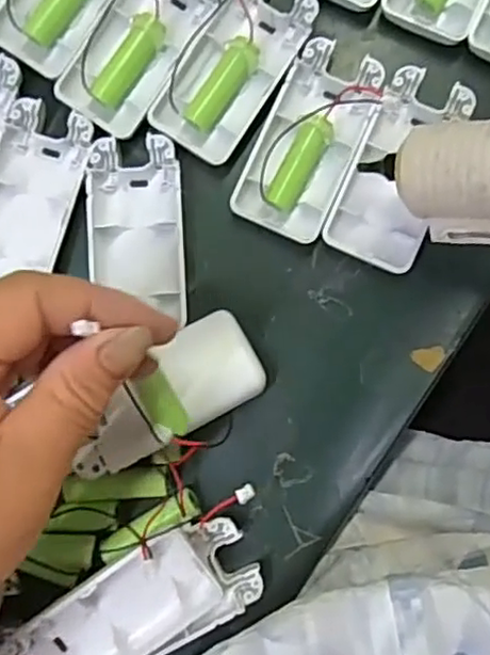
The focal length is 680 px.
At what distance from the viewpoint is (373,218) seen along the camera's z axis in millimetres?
332

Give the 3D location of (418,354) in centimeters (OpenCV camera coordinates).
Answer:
(8.5, 1.3, 33.2)

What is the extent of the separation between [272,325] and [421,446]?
0.139m

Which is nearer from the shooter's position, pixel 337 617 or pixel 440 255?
pixel 337 617

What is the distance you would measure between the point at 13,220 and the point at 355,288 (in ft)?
0.575

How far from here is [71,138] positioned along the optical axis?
339mm

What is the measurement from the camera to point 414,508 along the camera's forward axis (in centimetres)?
35.3

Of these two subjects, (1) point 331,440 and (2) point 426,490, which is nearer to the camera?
(1) point 331,440

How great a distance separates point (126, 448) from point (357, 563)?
123 mm

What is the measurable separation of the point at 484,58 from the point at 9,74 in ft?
0.766

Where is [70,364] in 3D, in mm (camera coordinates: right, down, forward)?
(-55, 11, 223)

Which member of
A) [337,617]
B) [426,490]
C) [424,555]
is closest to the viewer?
[337,617]

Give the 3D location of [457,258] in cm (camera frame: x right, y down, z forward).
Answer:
(10.3, -3.3, 32.4)

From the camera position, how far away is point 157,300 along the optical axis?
344 mm

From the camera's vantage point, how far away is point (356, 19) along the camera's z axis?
33.6 cm

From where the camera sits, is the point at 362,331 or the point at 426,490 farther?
the point at 426,490

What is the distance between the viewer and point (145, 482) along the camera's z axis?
1.095 feet

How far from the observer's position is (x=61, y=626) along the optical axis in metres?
0.332

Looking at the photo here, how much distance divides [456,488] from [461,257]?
0.137m

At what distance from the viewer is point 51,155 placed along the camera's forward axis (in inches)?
13.77

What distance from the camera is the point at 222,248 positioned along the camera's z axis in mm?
341

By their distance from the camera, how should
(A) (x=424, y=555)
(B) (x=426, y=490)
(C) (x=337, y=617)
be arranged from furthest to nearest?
(B) (x=426, y=490) → (A) (x=424, y=555) → (C) (x=337, y=617)

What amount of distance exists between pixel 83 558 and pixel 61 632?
0.112 feet
